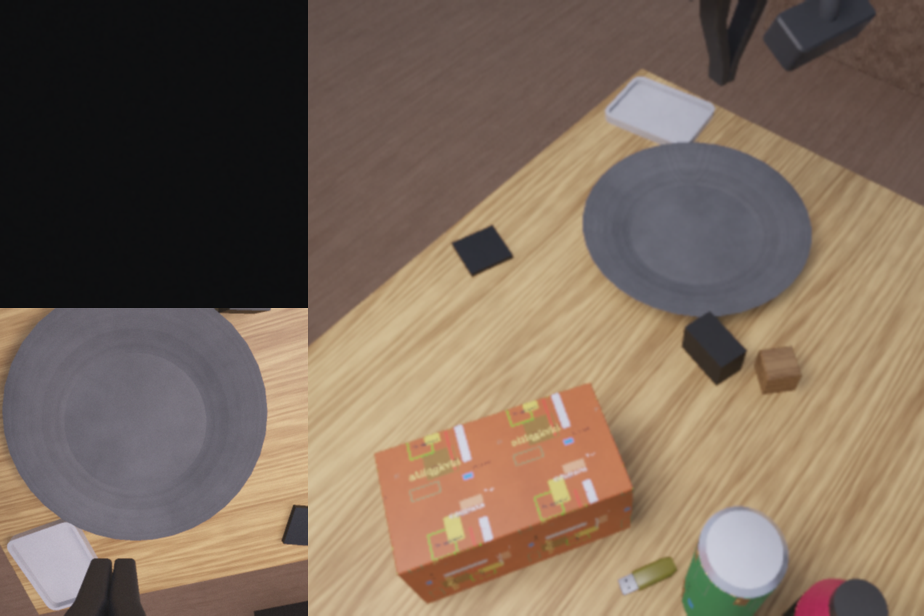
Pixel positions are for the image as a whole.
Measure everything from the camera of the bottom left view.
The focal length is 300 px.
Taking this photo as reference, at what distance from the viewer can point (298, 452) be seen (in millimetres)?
300

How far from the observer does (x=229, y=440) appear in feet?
0.92

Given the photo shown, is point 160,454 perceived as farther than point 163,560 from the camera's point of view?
No

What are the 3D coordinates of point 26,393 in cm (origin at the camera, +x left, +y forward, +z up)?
(10.8, 25.1, 5.8)

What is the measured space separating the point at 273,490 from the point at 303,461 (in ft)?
0.13

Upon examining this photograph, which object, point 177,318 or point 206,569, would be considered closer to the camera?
point 177,318

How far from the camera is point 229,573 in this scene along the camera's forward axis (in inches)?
14.00

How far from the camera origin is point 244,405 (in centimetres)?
26.4

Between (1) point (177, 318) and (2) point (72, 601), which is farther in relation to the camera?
(2) point (72, 601)

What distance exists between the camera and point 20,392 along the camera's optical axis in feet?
0.82

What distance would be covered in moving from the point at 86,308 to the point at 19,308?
61mm

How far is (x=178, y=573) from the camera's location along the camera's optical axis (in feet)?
1.16

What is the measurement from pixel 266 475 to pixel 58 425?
210 millimetres

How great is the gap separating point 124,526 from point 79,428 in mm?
109

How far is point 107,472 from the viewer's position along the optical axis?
29.5 cm

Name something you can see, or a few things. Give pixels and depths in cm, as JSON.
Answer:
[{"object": "plate", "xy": [135, 417], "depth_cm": 27.5}, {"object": "tray", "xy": [53, 561], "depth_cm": 33.6}]

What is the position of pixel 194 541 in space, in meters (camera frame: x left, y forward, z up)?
(-0.045, 0.336, -0.088)

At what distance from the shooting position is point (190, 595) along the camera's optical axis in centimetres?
142.0
